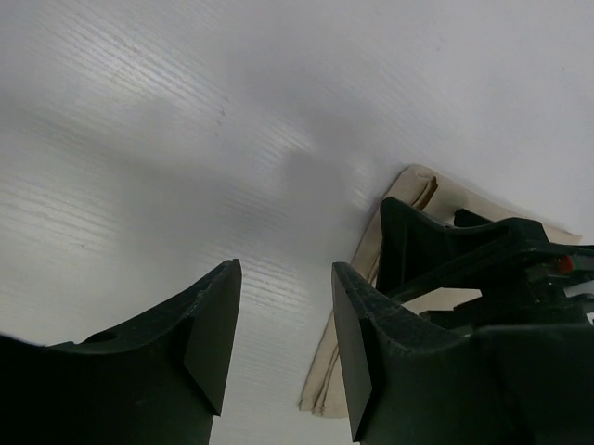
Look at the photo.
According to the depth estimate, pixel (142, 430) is seven centimetres from the camera.
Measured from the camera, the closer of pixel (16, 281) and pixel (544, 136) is pixel (16, 281).
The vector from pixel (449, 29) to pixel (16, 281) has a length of thirty-five centimetres.
